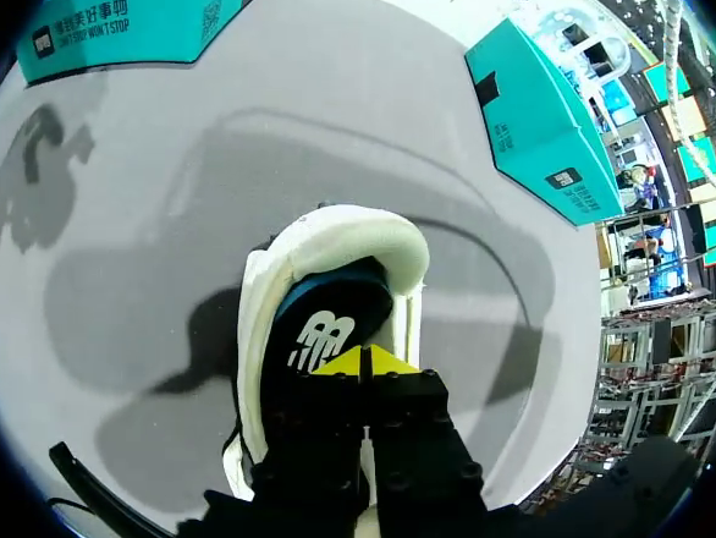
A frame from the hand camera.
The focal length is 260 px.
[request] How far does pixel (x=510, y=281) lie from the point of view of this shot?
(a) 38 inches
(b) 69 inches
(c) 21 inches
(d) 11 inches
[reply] d
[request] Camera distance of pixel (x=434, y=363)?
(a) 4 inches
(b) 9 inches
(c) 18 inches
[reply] b
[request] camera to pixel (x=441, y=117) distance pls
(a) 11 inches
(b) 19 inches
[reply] a
